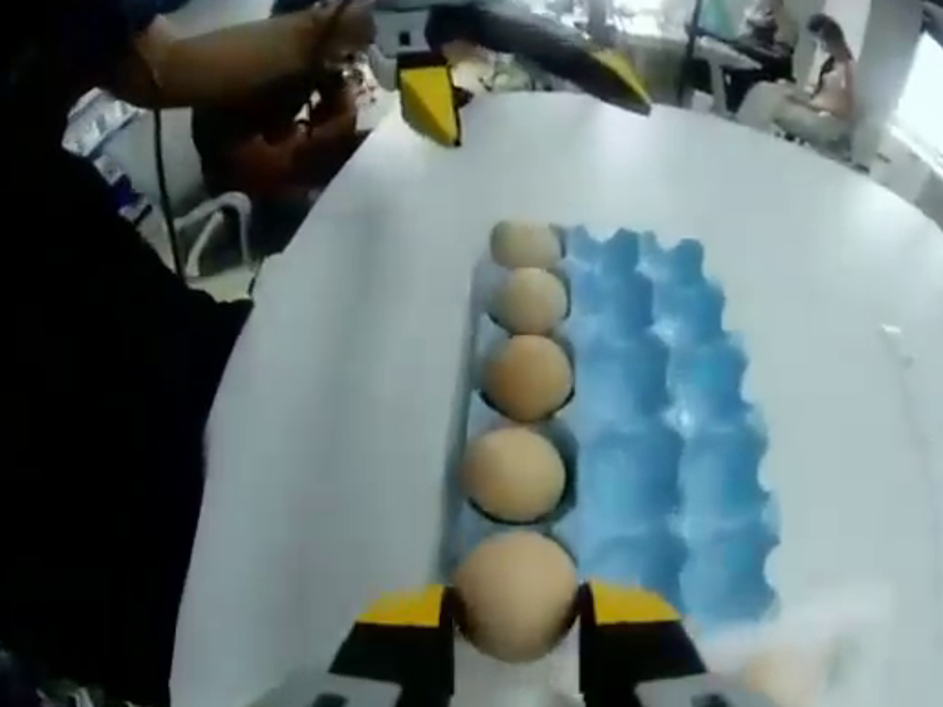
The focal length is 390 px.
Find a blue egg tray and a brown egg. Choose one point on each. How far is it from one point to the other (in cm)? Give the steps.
Blue egg tray: at (665, 511), depth: about 15.2 cm
Brown egg: at (526, 374), depth: about 16.0 cm
Offset across the image: about 8.3 cm
Depth offset = 16.0 - 15.2 = 0.8 cm
Straight-line distance = sqrt(offset across the image^2 + depth offset^2) = sqrt(8.3^2 + 0.8^2) = 8.3 cm
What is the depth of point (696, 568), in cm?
14.0
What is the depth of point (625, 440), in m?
0.17
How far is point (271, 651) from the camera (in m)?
0.14
